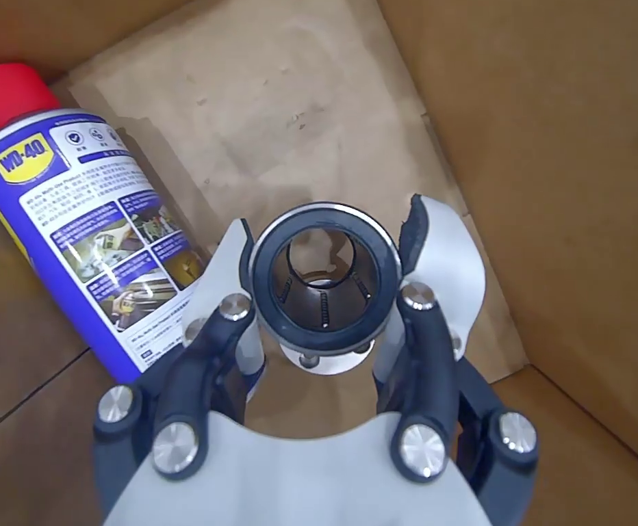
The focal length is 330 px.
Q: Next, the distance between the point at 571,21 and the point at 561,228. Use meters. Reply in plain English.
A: About 0.075 meters apart.
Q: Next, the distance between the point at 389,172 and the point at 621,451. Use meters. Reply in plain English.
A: About 0.174 meters apart.
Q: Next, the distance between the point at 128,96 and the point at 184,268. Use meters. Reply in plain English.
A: About 0.107 meters apart.
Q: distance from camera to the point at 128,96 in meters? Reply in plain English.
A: Depth: 0.170 meters.
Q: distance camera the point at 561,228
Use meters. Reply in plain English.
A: Somewhere near 0.123 meters.
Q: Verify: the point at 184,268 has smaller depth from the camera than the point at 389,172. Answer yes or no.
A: Yes
